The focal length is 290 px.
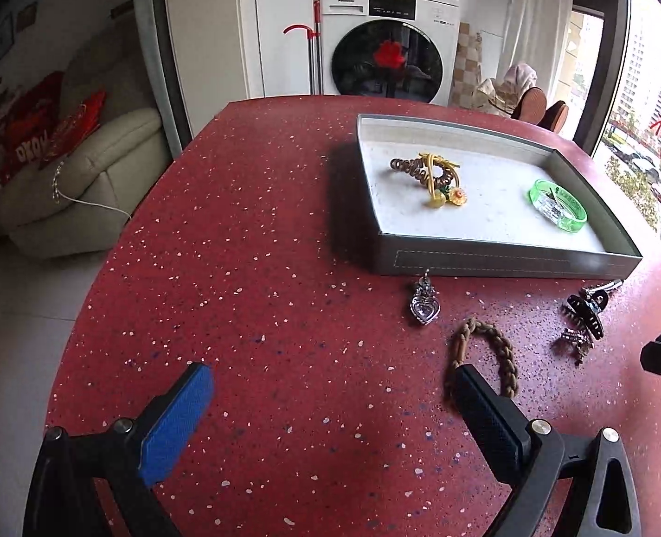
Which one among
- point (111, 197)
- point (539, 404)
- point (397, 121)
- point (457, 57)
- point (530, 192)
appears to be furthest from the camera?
point (457, 57)

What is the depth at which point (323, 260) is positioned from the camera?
197 millimetres

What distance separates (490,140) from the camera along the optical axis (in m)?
0.298

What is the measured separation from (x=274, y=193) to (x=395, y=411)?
204 millimetres

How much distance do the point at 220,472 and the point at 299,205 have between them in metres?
0.203

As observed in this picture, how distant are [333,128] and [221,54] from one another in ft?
2.555

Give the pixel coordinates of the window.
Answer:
(653, 119)

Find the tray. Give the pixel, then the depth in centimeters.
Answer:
(505,258), 16.7 centimeters

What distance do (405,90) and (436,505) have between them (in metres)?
1.390

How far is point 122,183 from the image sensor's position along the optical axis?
0.756 meters

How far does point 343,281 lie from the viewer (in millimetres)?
185

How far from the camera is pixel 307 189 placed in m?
0.253

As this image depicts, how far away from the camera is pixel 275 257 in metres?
0.200

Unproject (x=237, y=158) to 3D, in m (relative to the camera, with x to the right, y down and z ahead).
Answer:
(-0.108, -0.129, 0.303)

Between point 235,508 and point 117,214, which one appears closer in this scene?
point 235,508

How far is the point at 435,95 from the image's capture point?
1100 millimetres

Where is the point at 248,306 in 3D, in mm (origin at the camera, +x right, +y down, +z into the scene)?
(-52, 24, 174)

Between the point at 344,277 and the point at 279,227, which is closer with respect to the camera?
the point at 344,277

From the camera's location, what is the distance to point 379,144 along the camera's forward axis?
0.308 m

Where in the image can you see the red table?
(259, 244)
